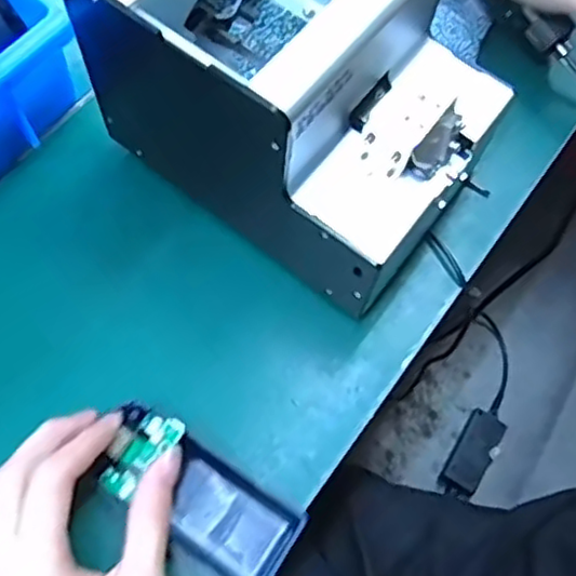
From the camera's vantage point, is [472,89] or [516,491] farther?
[516,491]

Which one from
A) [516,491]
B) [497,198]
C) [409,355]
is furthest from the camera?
[516,491]

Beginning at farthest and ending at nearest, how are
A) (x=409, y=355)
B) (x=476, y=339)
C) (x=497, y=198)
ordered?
(x=476, y=339) → (x=497, y=198) → (x=409, y=355)

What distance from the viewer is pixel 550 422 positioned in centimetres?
112.9

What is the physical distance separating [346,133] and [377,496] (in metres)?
0.269

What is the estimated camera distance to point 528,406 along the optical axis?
1140 millimetres

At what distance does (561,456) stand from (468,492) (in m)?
0.166

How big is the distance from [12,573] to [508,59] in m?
0.391

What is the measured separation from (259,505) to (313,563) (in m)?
0.168

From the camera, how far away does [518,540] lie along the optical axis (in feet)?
1.559

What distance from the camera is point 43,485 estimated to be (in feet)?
1.022

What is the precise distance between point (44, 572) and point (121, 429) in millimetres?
72

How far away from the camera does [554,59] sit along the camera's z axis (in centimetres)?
44.9

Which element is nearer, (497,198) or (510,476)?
(497,198)

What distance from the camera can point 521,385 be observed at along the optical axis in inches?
45.56

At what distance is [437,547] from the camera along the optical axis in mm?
476

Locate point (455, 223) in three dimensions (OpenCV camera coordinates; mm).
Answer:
(98, -38, 415)

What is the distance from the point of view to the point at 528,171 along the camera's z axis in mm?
436

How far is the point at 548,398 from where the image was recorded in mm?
1147

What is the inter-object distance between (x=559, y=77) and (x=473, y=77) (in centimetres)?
13.5

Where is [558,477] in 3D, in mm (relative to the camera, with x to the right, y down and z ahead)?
(402, 277, 1090)

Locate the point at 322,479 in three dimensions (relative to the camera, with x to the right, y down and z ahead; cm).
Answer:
(1.7, 9.1, 36.0)
